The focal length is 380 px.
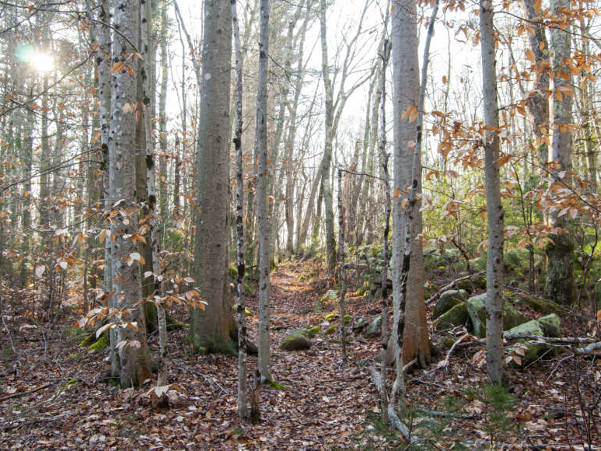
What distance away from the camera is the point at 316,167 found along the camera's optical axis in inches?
1196

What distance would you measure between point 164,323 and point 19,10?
13930mm

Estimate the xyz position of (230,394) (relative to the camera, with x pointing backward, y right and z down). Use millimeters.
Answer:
(-4835, -895, 2161)

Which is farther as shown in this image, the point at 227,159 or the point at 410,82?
the point at 227,159

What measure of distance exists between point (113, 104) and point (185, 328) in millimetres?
4368

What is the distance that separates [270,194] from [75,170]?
8.59 meters

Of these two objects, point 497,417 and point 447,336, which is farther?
point 447,336

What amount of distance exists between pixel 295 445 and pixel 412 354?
220cm

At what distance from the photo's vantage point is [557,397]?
12.8 ft

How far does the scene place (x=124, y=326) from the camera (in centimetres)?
315

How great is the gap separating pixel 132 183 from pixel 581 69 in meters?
5.65

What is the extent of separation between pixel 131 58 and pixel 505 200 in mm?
7660

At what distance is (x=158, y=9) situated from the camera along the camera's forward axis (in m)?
13.1

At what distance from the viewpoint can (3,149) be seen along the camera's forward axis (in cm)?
1011

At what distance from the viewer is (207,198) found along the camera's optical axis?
612 cm

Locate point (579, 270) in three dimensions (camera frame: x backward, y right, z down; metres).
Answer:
(-7.08, 5.22, 0.85)

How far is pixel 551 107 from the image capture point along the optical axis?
701cm

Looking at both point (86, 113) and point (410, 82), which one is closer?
point (410, 82)

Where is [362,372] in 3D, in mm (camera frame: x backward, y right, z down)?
(-5677, 932, 2210)

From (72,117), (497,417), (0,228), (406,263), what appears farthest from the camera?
(72,117)

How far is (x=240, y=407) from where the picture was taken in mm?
4105

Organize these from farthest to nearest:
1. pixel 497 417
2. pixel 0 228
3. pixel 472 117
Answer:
pixel 472 117
pixel 0 228
pixel 497 417

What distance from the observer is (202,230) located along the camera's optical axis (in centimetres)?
611
